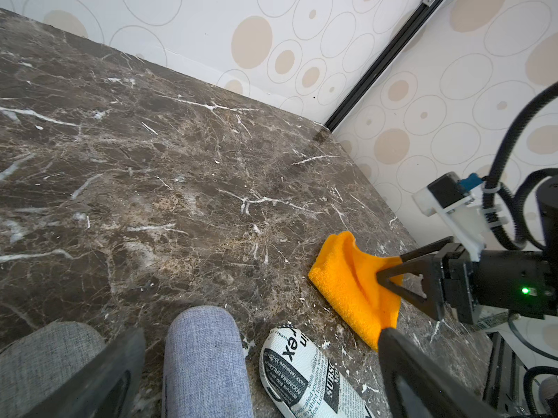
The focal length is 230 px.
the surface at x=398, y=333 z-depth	9.1 centimeters
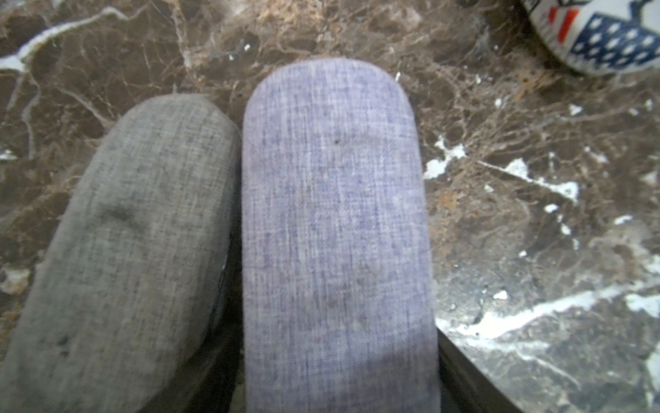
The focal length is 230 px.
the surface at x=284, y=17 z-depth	11.4 centimeters
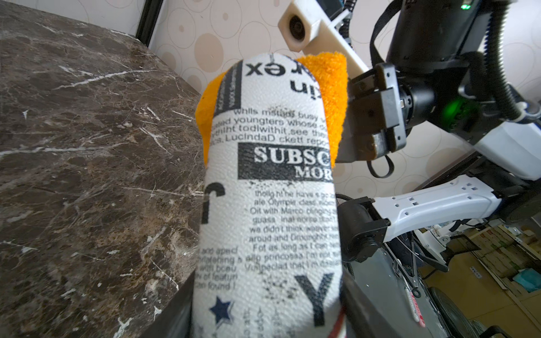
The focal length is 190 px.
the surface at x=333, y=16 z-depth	16.2 centimeters
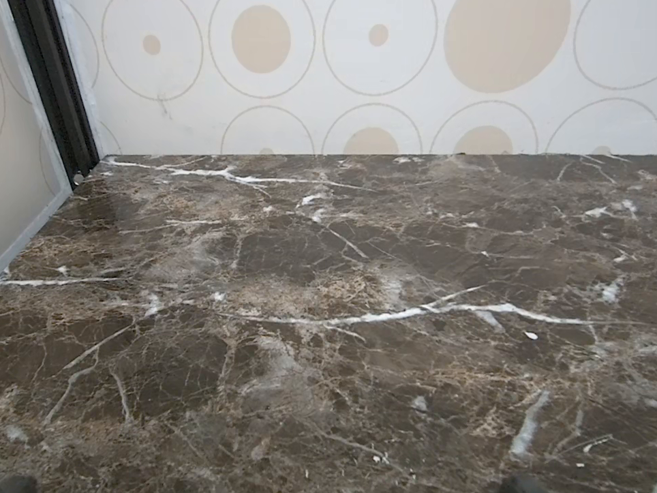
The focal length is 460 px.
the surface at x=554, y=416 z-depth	24.1 centimeters
